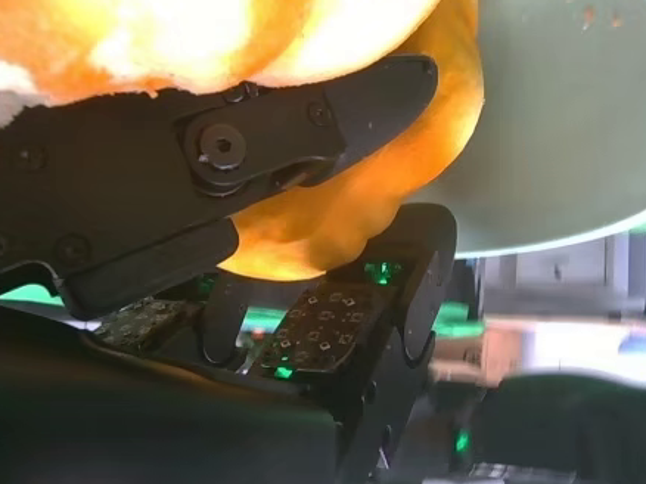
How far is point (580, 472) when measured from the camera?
0.609 feet

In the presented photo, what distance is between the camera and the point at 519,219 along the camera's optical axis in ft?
0.529

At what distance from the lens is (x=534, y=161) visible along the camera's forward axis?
157 mm

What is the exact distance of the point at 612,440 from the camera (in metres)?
0.187

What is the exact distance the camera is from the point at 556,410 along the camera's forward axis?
0.194 metres

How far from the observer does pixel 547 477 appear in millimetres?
187

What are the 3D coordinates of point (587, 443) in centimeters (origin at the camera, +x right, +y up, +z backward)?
(9.0, -6.8, -18.8)

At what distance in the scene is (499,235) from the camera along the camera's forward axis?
0.167 metres

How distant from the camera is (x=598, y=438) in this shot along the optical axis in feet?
0.618

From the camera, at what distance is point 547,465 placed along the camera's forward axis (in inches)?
7.39

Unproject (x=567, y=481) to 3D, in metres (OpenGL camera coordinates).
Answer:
(0.082, -0.080, -0.186)

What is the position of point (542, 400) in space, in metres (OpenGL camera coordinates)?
(0.077, -0.055, -0.196)
